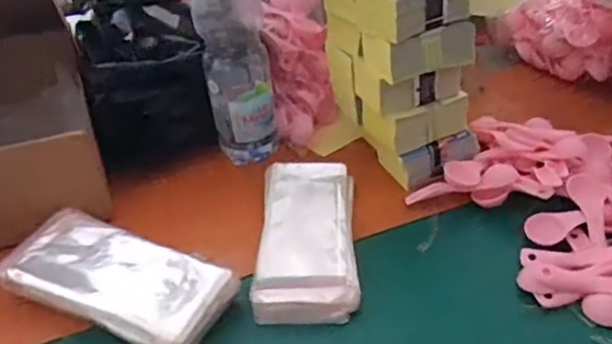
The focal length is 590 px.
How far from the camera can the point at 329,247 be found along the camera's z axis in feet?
1.727

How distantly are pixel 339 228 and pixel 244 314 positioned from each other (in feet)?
0.394

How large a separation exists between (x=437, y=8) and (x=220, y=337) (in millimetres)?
351

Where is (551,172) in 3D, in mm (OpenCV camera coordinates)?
(240, 0, 560)

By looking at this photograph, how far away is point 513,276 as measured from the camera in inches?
19.86

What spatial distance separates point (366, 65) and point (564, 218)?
24.5 centimetres

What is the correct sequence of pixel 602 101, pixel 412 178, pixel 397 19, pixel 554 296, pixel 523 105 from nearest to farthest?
1. pixel 554 296
2. pixel 397 19
3. pixel 412 178
4. pixel 602 101
5. pixel 523 105

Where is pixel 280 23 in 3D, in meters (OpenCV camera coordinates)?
(-0.028, -0.173, 0.700)

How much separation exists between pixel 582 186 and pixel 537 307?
0.495 feet

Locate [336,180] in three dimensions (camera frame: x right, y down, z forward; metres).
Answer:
(0.031, 0.008, 0.597)

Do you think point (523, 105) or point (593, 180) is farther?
point (523, 105)

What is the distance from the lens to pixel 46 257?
19.71 inches

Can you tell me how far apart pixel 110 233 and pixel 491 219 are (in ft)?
1.161

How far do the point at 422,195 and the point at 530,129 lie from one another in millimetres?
149

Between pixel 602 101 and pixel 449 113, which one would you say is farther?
pixel 602 101

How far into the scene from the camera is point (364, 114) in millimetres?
625

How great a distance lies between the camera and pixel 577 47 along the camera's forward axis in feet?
2.420

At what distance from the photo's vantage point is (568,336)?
458 mm

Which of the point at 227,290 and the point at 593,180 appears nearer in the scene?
the point at 227,290

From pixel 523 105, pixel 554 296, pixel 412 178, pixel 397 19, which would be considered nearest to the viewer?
pixel 554 296

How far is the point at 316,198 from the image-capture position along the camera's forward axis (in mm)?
577

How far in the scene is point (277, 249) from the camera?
52.5cm

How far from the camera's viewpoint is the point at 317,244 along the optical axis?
530 millimetres
